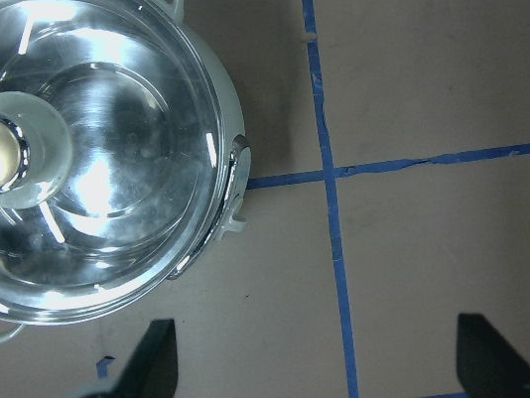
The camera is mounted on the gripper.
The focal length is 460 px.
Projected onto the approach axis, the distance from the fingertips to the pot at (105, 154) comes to 18 cm.
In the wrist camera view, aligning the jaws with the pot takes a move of 14 cm left and 4 cm up.
